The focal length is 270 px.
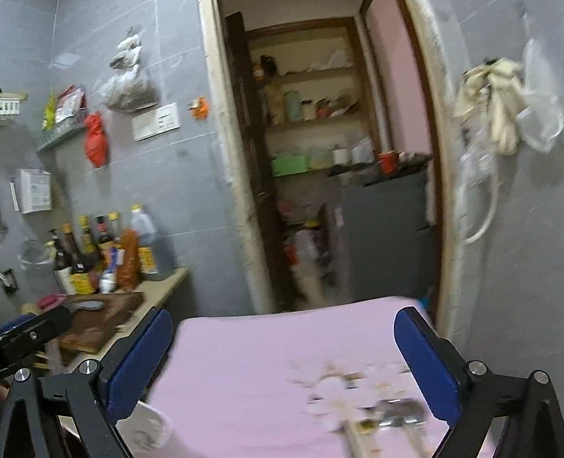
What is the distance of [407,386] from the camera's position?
30.6 centimetres

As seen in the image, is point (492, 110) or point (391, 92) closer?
point (492, 110)

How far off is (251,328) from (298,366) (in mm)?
141

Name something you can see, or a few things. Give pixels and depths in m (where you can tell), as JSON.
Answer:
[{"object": "holder", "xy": [164, 451]}, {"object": "chopsticks", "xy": [360, 455], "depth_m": 0.220}, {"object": "spoon", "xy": [400, 411], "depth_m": 0.267}]

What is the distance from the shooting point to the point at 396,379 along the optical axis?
325 mm

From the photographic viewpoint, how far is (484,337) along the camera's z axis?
75.9 cm

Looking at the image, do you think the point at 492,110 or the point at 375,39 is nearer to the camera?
the point at 492,110

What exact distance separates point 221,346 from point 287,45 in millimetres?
2185

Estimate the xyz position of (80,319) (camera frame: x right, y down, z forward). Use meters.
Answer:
(-0.535, 0.240, 0.544)

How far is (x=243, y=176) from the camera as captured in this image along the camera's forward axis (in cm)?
82.6

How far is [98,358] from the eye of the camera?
43.3 cm

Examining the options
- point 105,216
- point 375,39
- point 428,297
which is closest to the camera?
point 105,216

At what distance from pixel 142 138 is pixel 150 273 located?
0.442 metres

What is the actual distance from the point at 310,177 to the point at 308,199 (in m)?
0.166

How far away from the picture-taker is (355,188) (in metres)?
1.133

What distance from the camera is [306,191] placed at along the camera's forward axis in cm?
200.0

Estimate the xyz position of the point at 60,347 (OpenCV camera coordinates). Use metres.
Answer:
(-0.543, 0.287, 0.447)

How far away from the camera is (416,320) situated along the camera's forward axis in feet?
0.299
